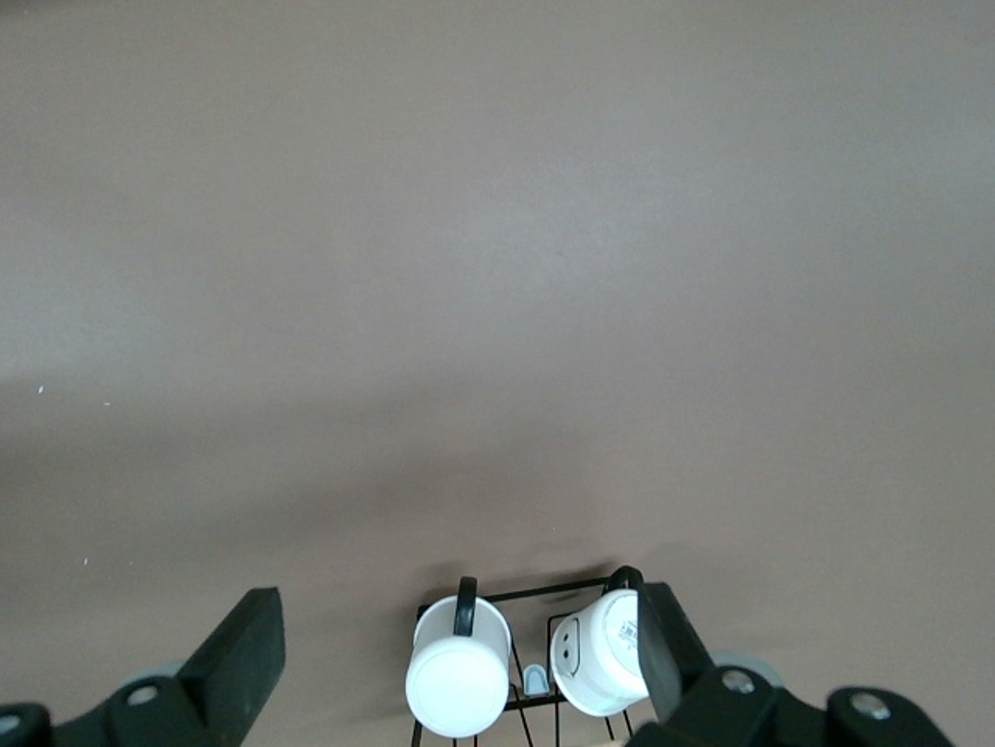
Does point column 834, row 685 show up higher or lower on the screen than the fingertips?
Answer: lower
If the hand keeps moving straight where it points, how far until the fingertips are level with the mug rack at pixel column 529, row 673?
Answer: 330 millimeters
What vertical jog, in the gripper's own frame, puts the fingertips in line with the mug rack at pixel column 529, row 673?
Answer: down 238 millimeters
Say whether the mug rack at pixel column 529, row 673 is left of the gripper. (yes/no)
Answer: no
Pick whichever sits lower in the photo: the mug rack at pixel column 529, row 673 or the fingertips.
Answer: the mug rack at pixel column 529, row 673
